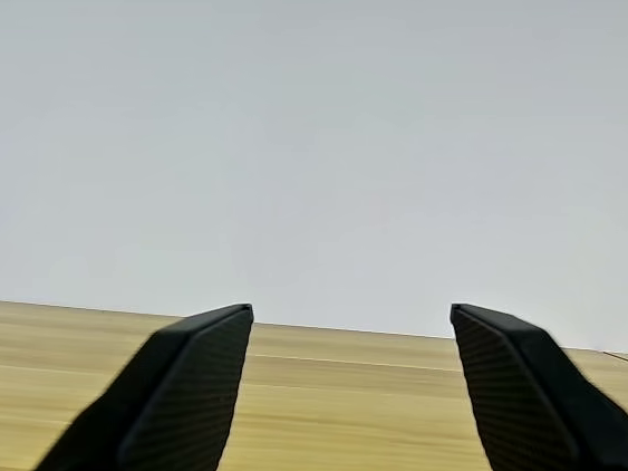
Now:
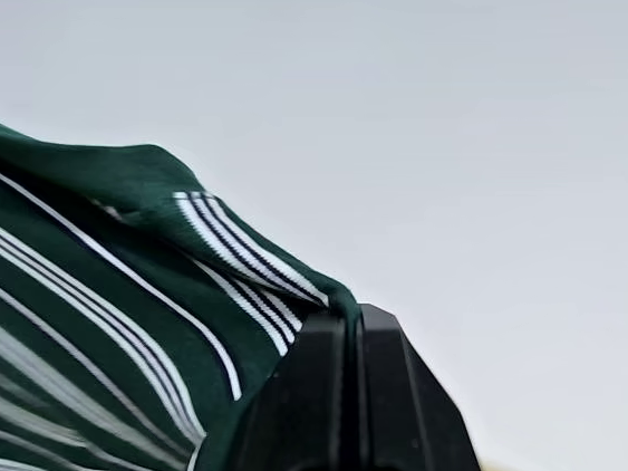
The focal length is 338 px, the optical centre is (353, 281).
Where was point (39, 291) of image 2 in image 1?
out of view
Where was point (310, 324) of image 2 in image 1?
on the gripper
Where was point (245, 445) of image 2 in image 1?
on the gripper
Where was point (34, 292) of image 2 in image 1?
out of view
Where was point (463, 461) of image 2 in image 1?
on the gripper
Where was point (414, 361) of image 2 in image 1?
on the gripper
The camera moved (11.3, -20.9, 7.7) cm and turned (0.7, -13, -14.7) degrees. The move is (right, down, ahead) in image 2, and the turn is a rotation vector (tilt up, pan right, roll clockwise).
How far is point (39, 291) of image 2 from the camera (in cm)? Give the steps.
In image 1: out of view, so can't triangulate
Depth by eye ≈ 14.2 cm
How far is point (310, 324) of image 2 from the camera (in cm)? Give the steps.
In image 1: it moves with the camera, so can't triangulate
Depth by eye ≈ 7.3 cm
